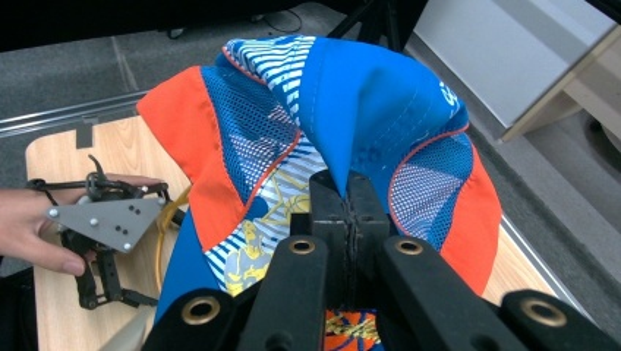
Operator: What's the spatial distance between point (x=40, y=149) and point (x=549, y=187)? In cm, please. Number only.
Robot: 167.1
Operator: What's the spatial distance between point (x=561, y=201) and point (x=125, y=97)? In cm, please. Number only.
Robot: 184.6
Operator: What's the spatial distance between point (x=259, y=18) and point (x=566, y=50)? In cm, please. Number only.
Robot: 136.1
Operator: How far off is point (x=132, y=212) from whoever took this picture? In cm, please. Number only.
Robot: 29.2
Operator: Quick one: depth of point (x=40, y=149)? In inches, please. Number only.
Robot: 17.5
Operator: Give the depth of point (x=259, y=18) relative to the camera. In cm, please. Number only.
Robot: 168.7
